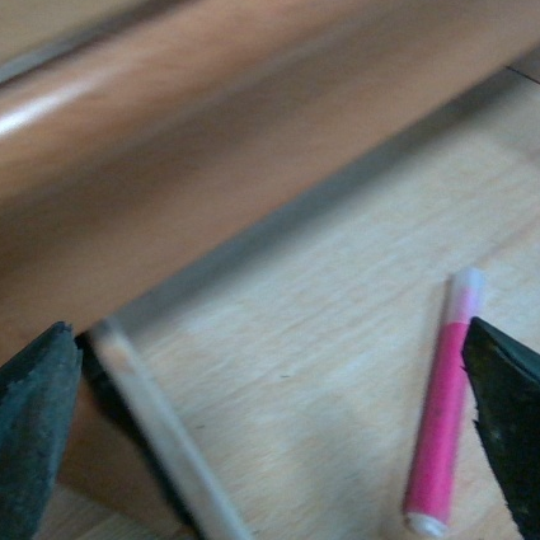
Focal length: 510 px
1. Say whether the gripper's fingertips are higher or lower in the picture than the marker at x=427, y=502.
higher
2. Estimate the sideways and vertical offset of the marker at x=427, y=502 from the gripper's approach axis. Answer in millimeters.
right: 78 mm, then down: 124 mm
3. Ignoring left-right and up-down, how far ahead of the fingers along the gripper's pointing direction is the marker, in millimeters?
46 mm
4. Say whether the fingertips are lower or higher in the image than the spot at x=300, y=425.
higher
